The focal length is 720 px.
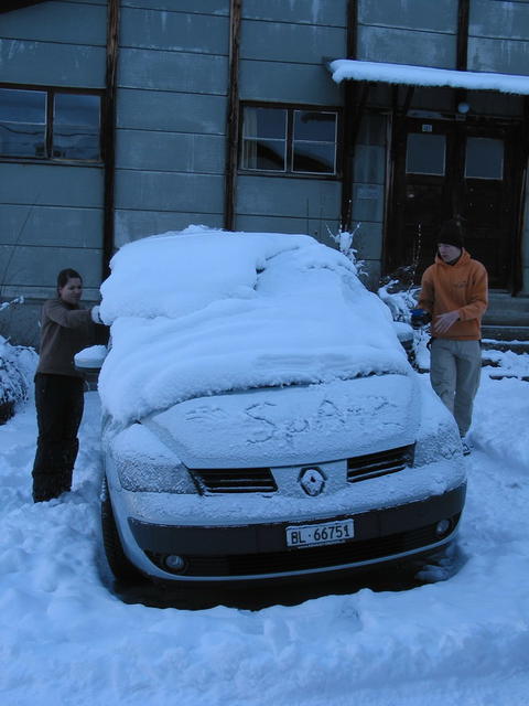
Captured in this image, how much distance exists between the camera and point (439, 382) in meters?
5.66

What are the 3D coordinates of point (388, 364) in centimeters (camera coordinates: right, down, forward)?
(63, 6, 362)

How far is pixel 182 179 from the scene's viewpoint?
10.3 meters

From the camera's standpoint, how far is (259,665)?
2514 millimetres

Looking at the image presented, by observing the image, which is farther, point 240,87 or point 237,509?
point 240,87

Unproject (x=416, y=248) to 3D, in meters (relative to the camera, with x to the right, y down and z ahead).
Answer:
(2.34, -1.61, 11.02)

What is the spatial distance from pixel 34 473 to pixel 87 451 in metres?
1.21

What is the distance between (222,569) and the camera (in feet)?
9.92

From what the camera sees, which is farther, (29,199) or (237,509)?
(29,199)

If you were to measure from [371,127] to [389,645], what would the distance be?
9.29 meters

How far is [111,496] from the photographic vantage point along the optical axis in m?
3.38

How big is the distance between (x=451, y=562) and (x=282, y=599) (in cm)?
97

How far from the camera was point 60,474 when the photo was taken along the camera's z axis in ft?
14.9

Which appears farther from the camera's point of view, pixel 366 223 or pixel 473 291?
pixel 366 223

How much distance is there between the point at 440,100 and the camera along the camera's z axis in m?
10.8

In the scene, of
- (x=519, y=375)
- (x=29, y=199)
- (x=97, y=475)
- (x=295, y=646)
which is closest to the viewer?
(x=295, y=646)

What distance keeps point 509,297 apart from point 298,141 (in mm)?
3996

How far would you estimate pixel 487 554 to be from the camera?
143 inches

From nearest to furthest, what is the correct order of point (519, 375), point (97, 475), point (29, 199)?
point (97, 475), point (519, 375), point (29, 199)

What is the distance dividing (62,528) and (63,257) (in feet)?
22.9

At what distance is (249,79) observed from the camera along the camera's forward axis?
408 inches

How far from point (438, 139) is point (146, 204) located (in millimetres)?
4594

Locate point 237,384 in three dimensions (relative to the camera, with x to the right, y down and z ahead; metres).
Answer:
(-0.13, 0.15, 3.35)
